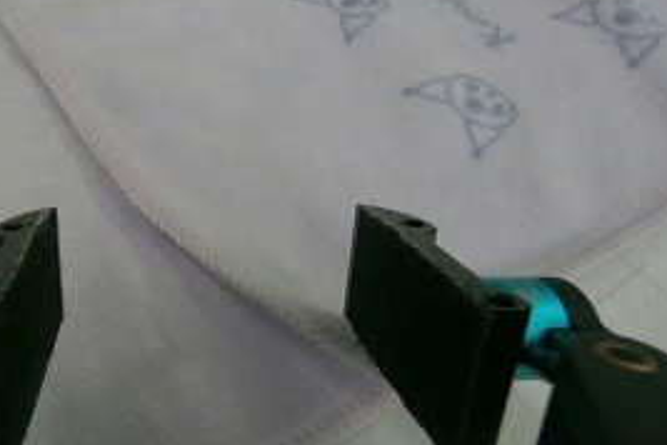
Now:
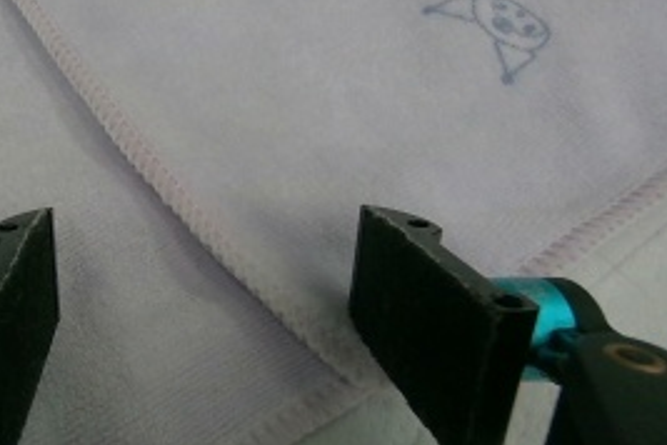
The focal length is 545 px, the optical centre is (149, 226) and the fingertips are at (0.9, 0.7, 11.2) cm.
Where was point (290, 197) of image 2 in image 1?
[286, 260]
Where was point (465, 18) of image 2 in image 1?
[440, 100]
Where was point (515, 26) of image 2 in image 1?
[485, 105]
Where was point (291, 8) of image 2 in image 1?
[287, 90]
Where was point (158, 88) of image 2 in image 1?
[171, 160]
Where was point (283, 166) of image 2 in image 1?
[278, 231]
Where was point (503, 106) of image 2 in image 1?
[472, 179]
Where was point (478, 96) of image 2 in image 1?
[450, 170]
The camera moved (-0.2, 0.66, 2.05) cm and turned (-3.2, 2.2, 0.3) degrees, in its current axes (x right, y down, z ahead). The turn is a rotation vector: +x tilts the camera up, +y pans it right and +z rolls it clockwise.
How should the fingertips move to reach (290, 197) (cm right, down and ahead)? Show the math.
Same point in image 1: (286, 260)
Lens distortion: small
Without the rotation = (286, 260) rotated by (3.2, -2.2, -0.3) degrees = (264, 229)
Disparity in y = 229 - 197 = 32 px
Pixels from centre = 229 - 226 = 3 px
Depth = (focal length * move down - pixels from centre * move ahead) / disparity = (545 * 0.66 - 3 * 2.05) / 32 = (359.7 - 6.15) / 32 = 353.55 / 32 = 11.0 cm
Right of the camera = (x - centre x) * depth / focal length = (290 - 149) * 11.0 / 545 = 2.8 cm
Down from the camera = (y - centre y) * depth / focal length = (197 - 226) * 11.0 / 545 = -0.6 cm
From the fingertips = (right, down, depth) - fingertips = (2.8, -0.6, 11.0) - (0.9, 0.7, 11.2) = (1.9, -1.3, -0.2) cm
Between the fingers? maybe
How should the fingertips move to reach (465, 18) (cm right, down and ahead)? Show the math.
Same point in image 1: (440, 100)
Lens distortion: small
Without the rotation = (440, 100) rotated by (3.2, -2.2, -0.3) degrees = (417, 69)
Disparity in y = 69 - 18 = 51 px
Pixels from centre = 69 - 226 = -157 px
Depth = (focal length * move down - pixels from centre * move ahead) / disparity = (545 * 0.66 - (-157) * 2.05) / 51 = (359.7 - (-321.85)) / 51 = 681.55 / 51 = 13.4 cm
Right of the camera ~ 7.9 cm
Down from the camera ~ -5.2 cm
From the fingertips = (right, down, depth) - fingertips = (7.9, -5.2, 13.4) - (0.9, 0.7, 11.2) = (7.0, -5.9, 2.2) cm
Between the fingers? no
